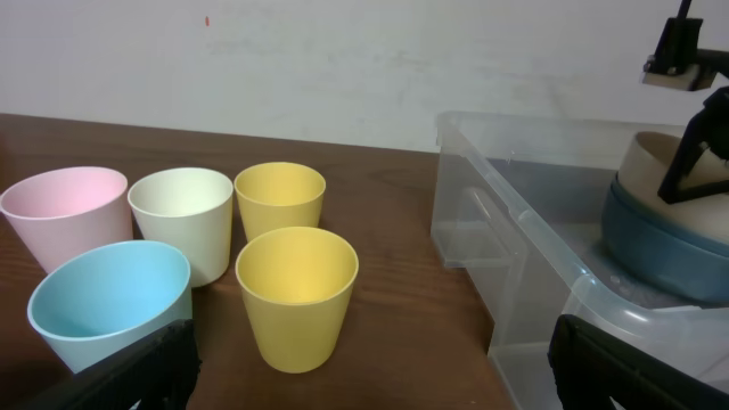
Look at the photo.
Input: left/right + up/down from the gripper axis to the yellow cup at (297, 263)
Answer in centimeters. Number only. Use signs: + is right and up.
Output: [-5.1, -8.6]
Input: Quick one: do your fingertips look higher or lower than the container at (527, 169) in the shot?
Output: lower
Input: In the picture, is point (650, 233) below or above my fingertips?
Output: above
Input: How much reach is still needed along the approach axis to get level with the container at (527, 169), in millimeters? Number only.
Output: 315
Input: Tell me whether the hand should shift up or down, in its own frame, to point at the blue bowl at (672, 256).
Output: down
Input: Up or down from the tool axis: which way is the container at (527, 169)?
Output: down
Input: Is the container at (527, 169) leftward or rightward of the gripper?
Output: right
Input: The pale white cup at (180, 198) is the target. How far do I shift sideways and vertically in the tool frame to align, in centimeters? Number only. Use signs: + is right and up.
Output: [-16.4, -6.5]
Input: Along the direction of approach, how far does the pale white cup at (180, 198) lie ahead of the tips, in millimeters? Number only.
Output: 223
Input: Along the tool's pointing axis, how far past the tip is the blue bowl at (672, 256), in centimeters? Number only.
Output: 21.1
